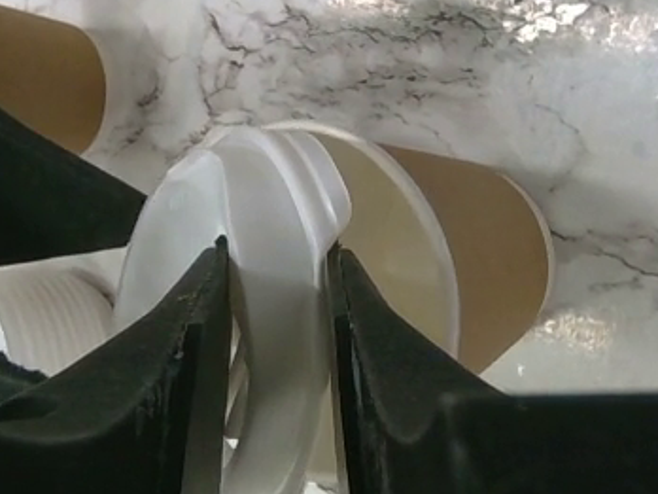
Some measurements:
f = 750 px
[request] distance from camera to the spot at pixel [29, 95] in cm?
[reply] About 29.6 centimetres
[request] the camera and the spot at pixel [2, 8] more than 40 centimetres apart?
[reply] No
[request] Compute the depth of the spot at pixel [346, 44] in camera coordinates. Report lengths in cm.
[reply] About 27.3 centimetres
[request] Could you estimate how far the spot at pixel [129, 29] is from the camera in cm?
[reply] About 33.4 centimetres
